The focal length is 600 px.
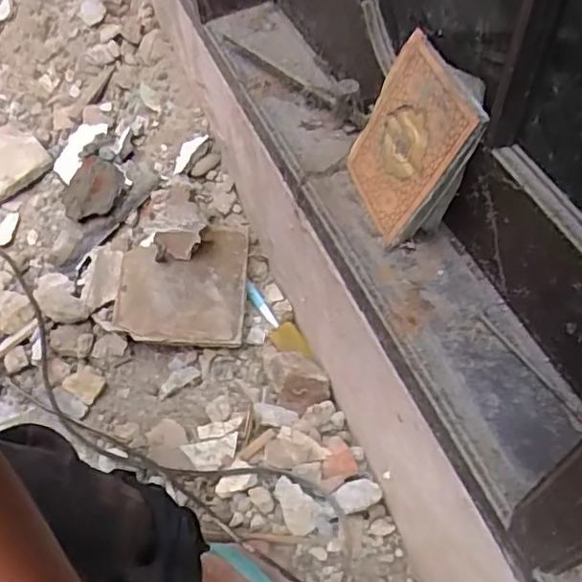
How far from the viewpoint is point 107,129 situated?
109.3cm

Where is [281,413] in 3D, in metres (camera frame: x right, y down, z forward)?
(-0.013, 0.175, 0.862)

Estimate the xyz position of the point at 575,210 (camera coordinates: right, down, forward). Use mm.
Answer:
(206, -59, 436)

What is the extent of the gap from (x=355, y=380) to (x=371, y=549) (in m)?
0.231

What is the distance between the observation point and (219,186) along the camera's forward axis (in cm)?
103.8

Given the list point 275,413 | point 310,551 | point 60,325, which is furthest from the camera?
point 60,325

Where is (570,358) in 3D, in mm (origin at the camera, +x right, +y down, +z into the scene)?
(228, 55, 491)

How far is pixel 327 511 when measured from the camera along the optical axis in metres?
0.783

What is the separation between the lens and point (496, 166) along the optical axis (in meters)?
0.494

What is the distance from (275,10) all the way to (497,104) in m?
0.456

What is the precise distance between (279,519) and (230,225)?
48.5cm

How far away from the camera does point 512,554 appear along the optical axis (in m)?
0.451

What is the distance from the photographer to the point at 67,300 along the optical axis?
0.940m

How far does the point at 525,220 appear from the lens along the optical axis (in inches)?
19.05

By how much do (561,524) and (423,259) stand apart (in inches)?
10.93

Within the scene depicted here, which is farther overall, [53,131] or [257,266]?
[53,131]

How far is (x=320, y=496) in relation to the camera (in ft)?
2.603

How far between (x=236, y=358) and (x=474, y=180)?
0.527 m

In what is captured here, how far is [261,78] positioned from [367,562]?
628 mm

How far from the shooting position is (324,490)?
791 mm

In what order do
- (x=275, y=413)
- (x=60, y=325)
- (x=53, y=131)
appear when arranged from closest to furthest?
(x=275, y=413)
(x=60, y=325)
(x=53, y=131)

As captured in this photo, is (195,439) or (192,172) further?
(192,172)

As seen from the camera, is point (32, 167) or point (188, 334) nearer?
point (188, 334)
